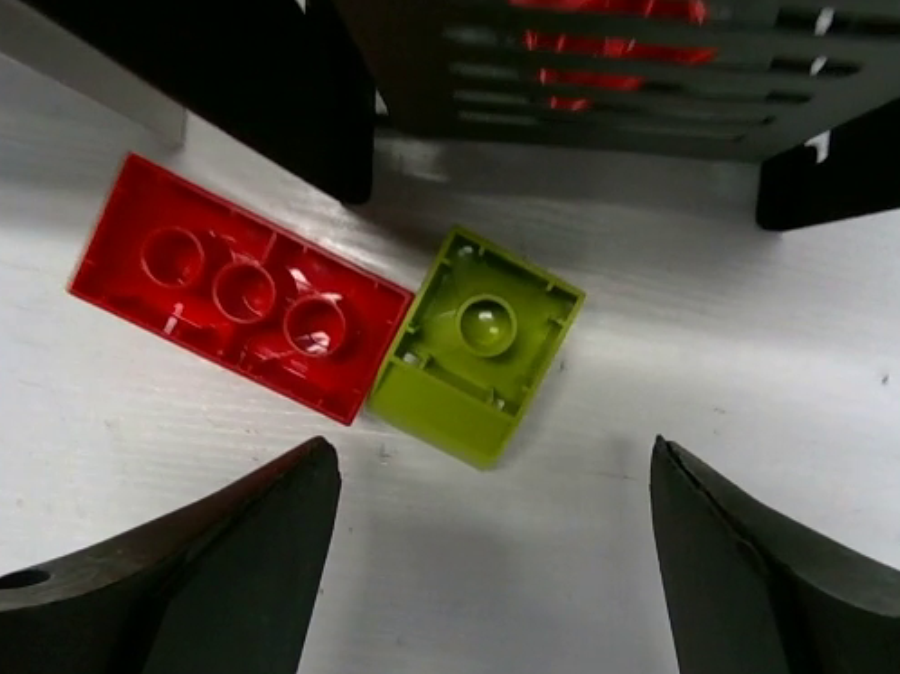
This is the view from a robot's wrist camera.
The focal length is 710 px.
1. How far apart are the fingertips and the lime-green brick? A rough figure will do.
Approx. 3 cm
